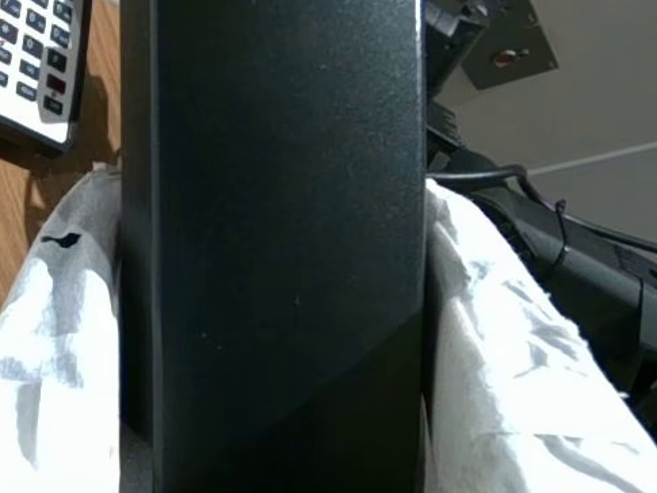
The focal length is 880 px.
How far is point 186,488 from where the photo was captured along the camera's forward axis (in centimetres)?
9.5

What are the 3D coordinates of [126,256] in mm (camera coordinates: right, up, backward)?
(-23, -1, -96)

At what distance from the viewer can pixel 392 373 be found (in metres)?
0.100

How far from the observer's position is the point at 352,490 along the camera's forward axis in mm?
99

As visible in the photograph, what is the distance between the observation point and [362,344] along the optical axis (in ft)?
0.325

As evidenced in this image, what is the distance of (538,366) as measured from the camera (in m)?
0.086

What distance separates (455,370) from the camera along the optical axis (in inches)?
3.51

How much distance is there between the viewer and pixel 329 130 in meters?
0.097

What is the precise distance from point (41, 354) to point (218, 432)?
2.5 cm

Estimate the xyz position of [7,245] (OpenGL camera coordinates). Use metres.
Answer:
(-0.170, 0.000, -0.448)

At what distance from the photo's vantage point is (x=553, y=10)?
0.906 metres

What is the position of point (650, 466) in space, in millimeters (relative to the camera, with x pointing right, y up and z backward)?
(25, -18, -75)

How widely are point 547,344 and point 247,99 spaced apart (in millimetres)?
39

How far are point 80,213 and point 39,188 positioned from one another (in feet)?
1.338

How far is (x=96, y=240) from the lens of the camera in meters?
0.096
